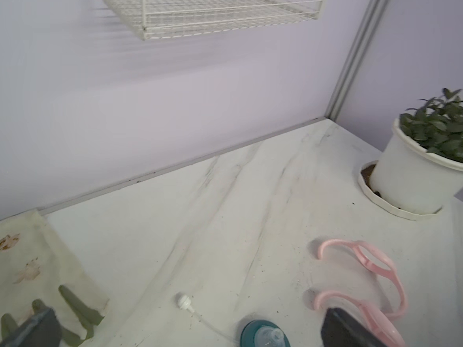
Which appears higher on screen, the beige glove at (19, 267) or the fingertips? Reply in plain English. In the shot, the beige glove at (19, 267) appears higher than the fingertips.
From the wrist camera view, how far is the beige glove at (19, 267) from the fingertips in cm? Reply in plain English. Around 41.3 centimeters, I'd say.
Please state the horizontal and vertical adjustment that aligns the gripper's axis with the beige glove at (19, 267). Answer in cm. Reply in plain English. It's 26.4 centimeters to the left and 21.3 centimeters down.
